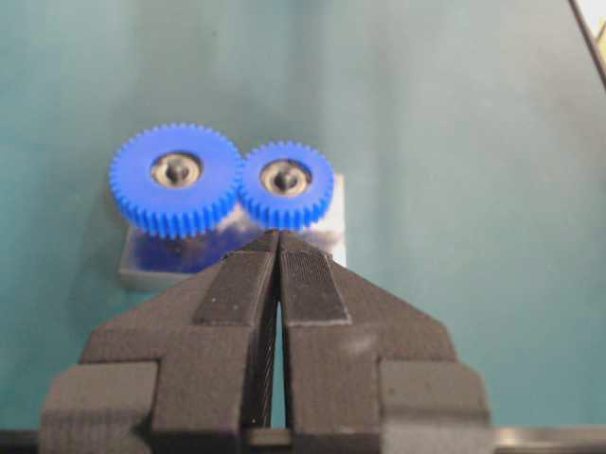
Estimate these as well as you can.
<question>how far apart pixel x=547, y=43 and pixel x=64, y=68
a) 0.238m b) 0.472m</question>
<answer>b</answer>
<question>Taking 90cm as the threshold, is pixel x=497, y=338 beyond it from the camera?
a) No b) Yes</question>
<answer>a</answer>
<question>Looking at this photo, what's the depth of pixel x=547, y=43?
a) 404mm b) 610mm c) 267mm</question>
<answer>b</answer>
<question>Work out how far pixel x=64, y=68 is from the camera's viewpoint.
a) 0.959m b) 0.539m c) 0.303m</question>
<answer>b</answer>
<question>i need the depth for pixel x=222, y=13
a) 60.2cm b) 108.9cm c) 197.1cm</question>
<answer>a</answer>
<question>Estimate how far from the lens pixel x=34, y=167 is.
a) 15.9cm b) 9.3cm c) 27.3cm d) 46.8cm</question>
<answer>d</answer>
